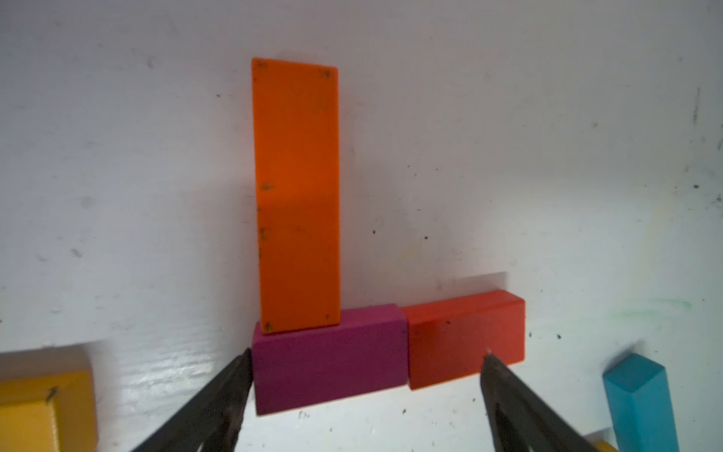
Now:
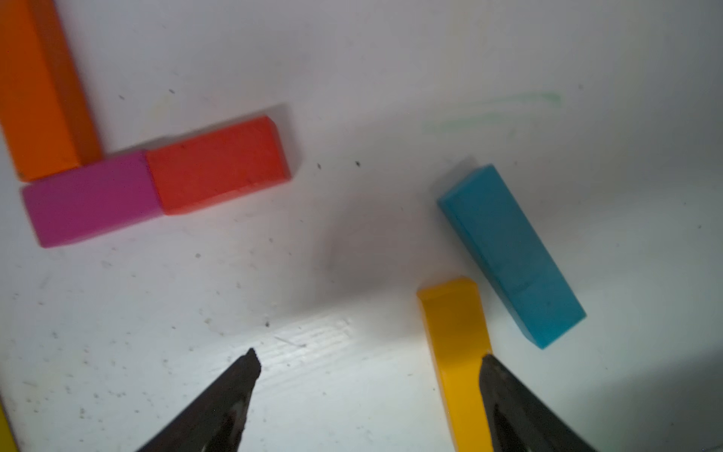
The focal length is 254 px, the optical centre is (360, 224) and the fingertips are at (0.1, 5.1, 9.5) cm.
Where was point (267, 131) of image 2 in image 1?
[519, 312]
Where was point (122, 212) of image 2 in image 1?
[368, 385]
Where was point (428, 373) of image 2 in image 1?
out of view
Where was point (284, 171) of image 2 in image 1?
[523, 353]
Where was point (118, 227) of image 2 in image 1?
[352, 398]
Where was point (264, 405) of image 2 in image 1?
out of view
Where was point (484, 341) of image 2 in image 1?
out of view
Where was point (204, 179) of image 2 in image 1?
[458, 357]
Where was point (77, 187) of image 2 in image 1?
[325, 351]
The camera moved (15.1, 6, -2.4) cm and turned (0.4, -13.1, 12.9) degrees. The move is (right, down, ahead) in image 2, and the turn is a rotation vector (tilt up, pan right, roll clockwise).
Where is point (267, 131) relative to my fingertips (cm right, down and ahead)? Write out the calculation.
Same point in image 1: (519, 312)
Lens distortion: small
Without the rotation = (519, 312) rotated by (-0.4, 13.1, -12.9) degrees = (637, 280)
Shift in x = 637 - 267 = 370 px
Pixels from centre = 637 - 360 = 277 px
Depth = (focal length × move right - pixels from centre × move ahead) / shift = (254 × 15.1 - 277 × (-2.4)) / 370 = (3835.4 - (-664.8)) / 370 = 4500.2 / 370 = 12.2 cm
Right of the camera ≈ -4.5 cm
Down from the camera ≈ -4.2 cm
Offset = (right, down, depth) - fingertips = (-4.5, -4.2, 12.2) - (0.1, 5.1, 9.5) = (-4.6, -9.3, 2.7) cm
Between the fingers? no
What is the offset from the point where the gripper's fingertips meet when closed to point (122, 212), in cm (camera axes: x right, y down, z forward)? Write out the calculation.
Same point in image 1: (368, 385)
Lens distortion: small
Without the rotation = (368, 385) rotated by (-0.4, 13.1, -12.9) degrees = (466, 383)
Shift in x = 466 - 122 = 344 px
Pixels from centre = 466 - 360 = 106 px
Depth = (focal length × move right - pixels from centre × move ahead) / shift = (254 × 15.1 - 106 × (-2.4)) / 344 = (3835.4 - (-254.4)) / 344 = 4089.8 / 344 = 11.9 cm
Right of the camera = (x - centre x) × depth / focal length = (122 - 360) × 11.9 / 254 = -11.2 cm
Down from the camera = (y - centre y) × depth / focal length = (212 - 224) × 11.9 / 254 = -0.6 cm
Offset = (right, down, depth) - fingertips = (-11.2, -0.6, 11.9) - (0.1, 5.1, 9.5) = (-11.3, -5.7, 2.4) cm
Between the fingers? no
